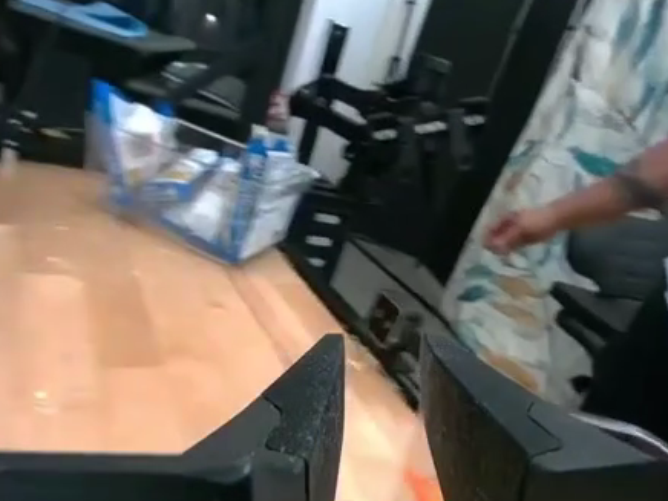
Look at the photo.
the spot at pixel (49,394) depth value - 30 centimetres
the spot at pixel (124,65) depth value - 104 centimetres
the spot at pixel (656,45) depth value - 185 centimetres
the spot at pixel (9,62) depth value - 59 centimetres
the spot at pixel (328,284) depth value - 58 centimetres
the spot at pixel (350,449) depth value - 34 centimetres
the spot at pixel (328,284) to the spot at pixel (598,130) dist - 182 centimetres
